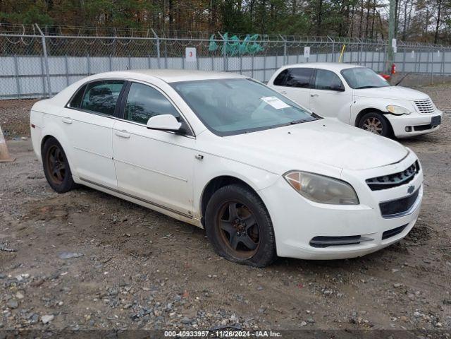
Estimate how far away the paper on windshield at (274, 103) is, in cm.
509.4
